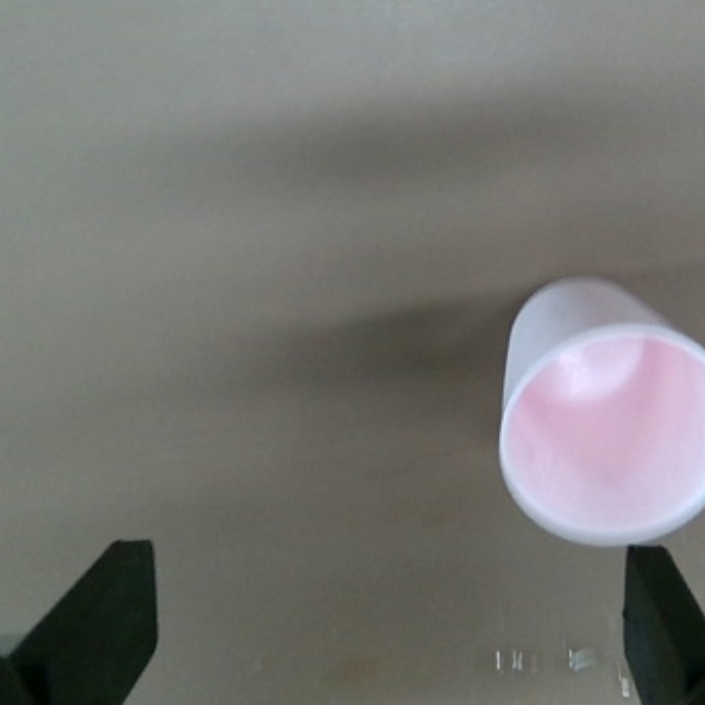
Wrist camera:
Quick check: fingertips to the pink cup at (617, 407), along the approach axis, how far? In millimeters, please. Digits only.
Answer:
166
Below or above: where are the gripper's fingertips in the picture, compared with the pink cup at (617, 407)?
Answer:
below
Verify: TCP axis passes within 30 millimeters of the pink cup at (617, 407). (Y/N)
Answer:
N
